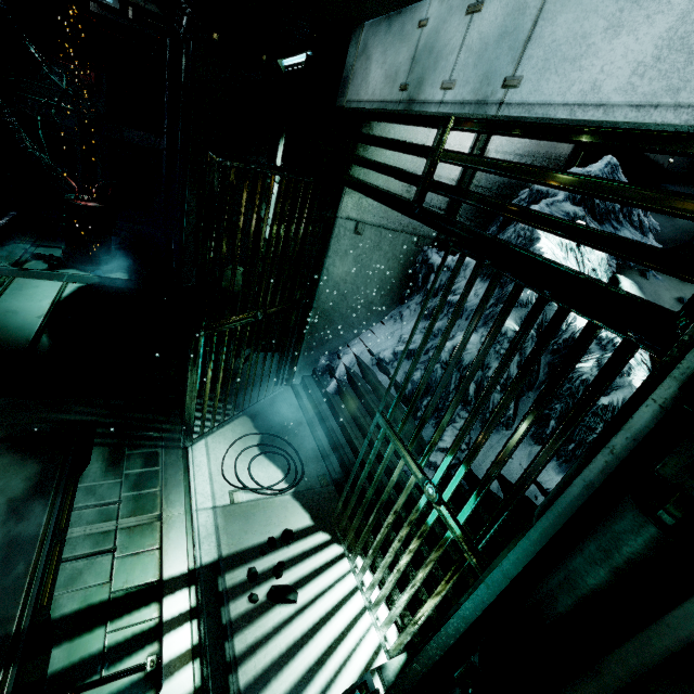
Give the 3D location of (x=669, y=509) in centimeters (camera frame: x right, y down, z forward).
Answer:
(93, 47, 100)

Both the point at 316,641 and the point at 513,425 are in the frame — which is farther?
the point at 513,425

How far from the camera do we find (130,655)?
234 centimetres

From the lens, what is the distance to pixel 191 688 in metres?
2.29

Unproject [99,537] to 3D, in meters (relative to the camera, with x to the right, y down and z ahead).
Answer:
(-2.06, 1.58, 2.88)

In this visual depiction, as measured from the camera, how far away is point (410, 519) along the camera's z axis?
2.50 m

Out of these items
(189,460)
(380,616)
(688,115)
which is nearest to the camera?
(688,115)

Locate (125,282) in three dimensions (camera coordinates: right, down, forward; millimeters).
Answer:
(-4296, -1250, 6723)

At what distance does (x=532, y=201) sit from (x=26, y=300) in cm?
748

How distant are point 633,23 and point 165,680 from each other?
423 centimetres

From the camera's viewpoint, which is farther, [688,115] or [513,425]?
[513,425]

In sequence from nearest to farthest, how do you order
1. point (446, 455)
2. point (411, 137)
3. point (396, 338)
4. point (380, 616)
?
1. point (446, 455)
2. point (380, 616)
3. point (411, 137)
4. point (396, 338)

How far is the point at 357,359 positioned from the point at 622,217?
3926mm

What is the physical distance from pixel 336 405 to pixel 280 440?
0.88m

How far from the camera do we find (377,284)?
502cm

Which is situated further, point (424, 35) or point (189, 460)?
point (189, 460)

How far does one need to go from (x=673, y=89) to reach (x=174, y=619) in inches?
158

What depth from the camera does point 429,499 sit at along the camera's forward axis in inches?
92.0

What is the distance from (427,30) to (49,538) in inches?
186

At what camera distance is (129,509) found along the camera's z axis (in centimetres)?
315

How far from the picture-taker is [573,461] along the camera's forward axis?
2.97m

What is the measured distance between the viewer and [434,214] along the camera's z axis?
93.0 inches

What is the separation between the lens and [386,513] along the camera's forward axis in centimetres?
361
